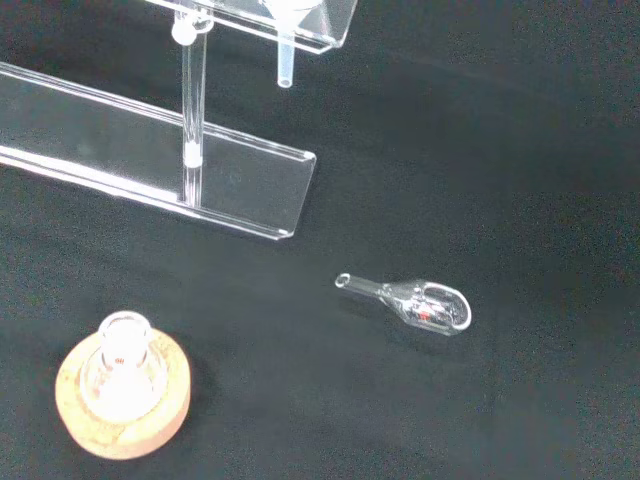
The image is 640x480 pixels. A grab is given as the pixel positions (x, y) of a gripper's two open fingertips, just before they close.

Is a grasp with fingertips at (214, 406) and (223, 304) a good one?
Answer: No

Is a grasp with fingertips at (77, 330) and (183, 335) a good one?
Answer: Yes

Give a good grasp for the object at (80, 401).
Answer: [[63, 345], [189, 361]]

